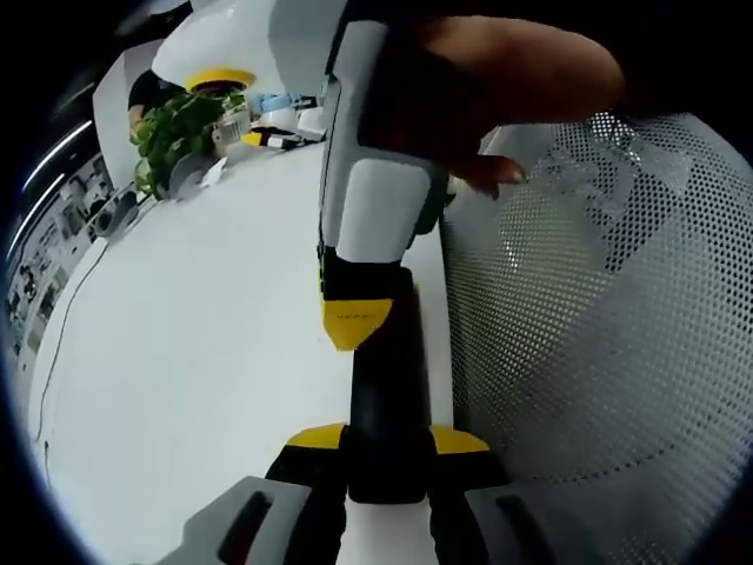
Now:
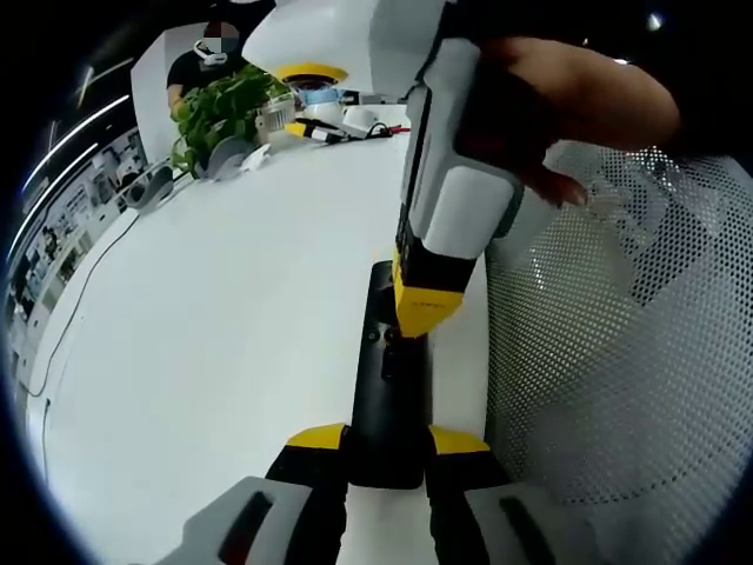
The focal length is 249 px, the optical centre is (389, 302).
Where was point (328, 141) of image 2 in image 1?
[284, 148]
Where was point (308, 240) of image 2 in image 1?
[269, 250]
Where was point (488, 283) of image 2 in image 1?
[446, 273]
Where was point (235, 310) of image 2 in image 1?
[205, 329]
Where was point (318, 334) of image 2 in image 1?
[284, 343]
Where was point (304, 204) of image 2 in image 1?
[263, 214]
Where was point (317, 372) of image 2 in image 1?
[287, 381]
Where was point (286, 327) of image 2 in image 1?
[254, 340]
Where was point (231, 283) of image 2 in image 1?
[199, 302]
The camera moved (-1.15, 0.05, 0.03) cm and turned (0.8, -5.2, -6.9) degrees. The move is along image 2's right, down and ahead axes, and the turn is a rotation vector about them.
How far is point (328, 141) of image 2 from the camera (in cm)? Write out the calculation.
Same point in image 1: (284, 148)
Lens distortion: too large to triangulate
Estimated depth ≈ 44.7 cm
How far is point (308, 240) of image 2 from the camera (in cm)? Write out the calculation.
Same point in image 1: (269, 250)
Lens distortion: too large to triangulate
Estimated depth ≈ 23.0 cm
